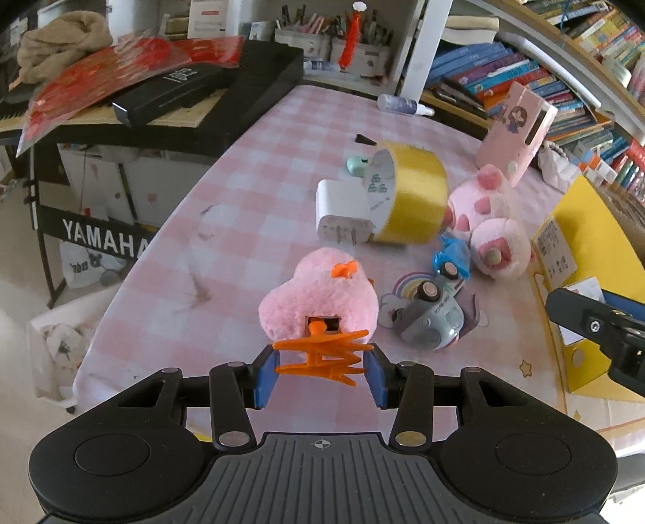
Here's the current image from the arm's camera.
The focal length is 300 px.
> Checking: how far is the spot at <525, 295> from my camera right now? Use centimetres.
25.9 cm
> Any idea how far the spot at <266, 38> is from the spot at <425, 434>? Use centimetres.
82.9 cm
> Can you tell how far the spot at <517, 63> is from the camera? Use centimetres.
42.8 cm
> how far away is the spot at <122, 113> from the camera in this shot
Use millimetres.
281 mm
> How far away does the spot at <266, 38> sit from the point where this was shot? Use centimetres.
56.6 cm
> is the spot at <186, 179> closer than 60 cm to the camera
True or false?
false
